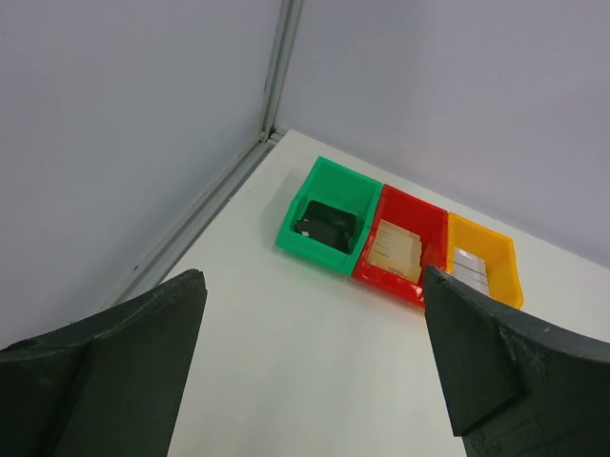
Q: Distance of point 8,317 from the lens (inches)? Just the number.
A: 13.2
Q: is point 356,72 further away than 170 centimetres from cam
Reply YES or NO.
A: NO
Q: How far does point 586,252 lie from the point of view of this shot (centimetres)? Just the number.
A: 79.7
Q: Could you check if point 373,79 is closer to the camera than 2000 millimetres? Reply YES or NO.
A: YES
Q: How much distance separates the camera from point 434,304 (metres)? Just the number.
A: 0.133
